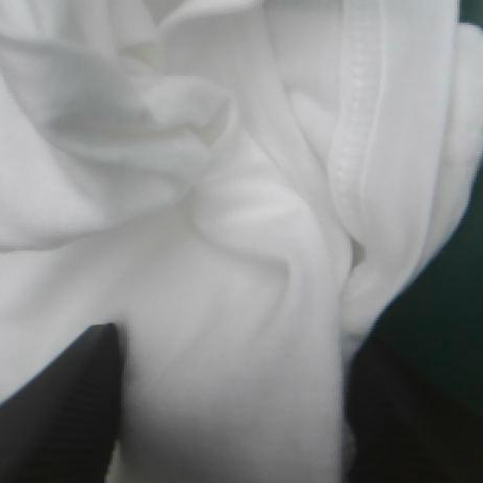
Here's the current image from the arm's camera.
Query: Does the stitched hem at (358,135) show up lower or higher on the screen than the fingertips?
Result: In the 2D image, the stitched hem at (358,135) appears higher than the fingertips.
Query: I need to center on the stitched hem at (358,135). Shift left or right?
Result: My answer: right.
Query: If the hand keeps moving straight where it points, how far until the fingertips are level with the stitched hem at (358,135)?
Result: About 0.6 centimetres.
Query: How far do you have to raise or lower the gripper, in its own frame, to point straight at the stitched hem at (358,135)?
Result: It's 5.2 centimetres up in the gripper's frame.
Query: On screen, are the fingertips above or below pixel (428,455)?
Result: In the picture, the fingertips are above pixel (428,455).
